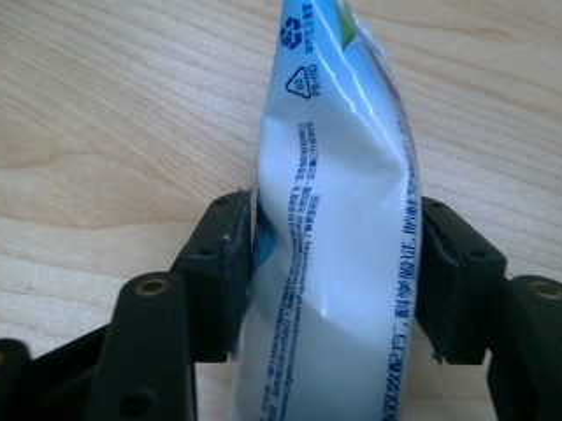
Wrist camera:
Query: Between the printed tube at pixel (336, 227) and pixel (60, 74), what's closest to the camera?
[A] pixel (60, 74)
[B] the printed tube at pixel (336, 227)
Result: B
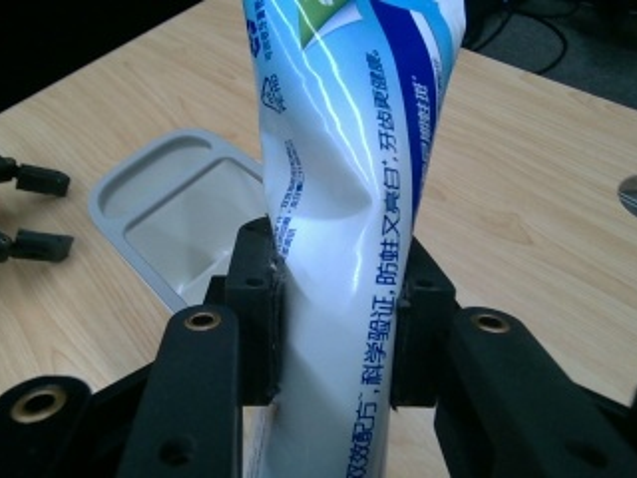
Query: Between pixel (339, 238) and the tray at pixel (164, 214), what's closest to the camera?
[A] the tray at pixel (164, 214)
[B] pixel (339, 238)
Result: B
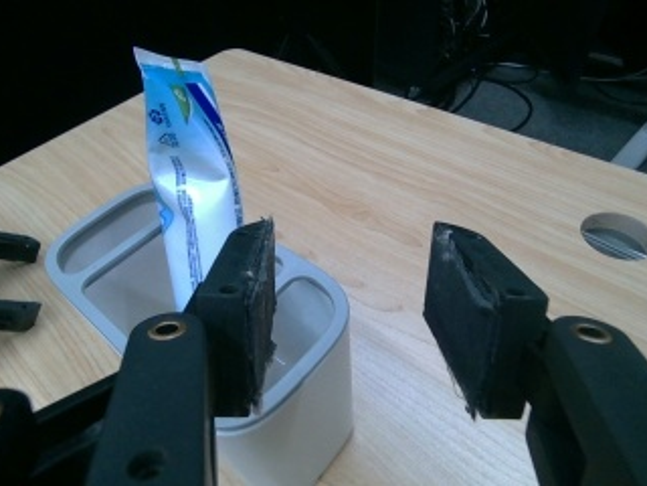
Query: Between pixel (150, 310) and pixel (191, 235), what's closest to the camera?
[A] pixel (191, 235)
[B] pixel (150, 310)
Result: A
